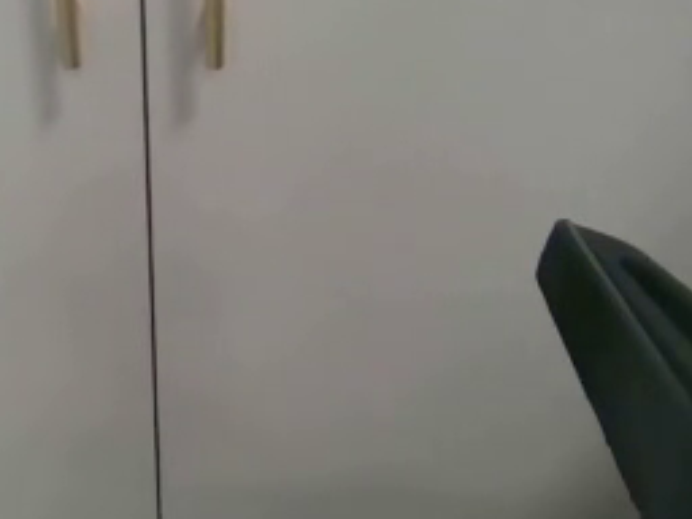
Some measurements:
At what distance from the camera does the cabinet doors located at (428, 206) appear? Report lengths in metres. Number only.
0.587

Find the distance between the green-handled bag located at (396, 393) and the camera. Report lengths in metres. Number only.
Green-handled bag not visible.

Could you estimate how far the can located at (270, 316) is from the camera? Report lengths in metres. Number only.
No can in view.

